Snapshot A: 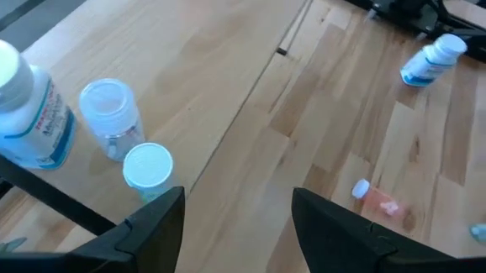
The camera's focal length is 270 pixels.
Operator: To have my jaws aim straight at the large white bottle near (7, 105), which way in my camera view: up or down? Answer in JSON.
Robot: {"estimate": "up"}
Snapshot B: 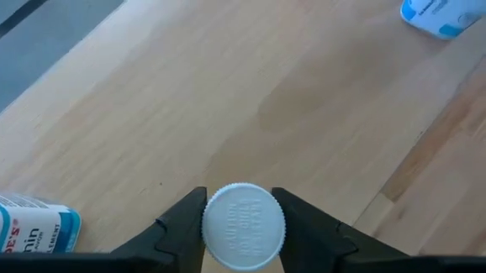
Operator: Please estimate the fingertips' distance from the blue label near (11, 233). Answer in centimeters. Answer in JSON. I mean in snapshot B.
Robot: {"estimate_cm": 8.8}
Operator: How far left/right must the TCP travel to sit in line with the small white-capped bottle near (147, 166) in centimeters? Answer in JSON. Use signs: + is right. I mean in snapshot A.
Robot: {"right_cm": -4.9}
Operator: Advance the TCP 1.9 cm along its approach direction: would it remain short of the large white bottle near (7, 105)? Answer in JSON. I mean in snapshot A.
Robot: {"estimate": true}
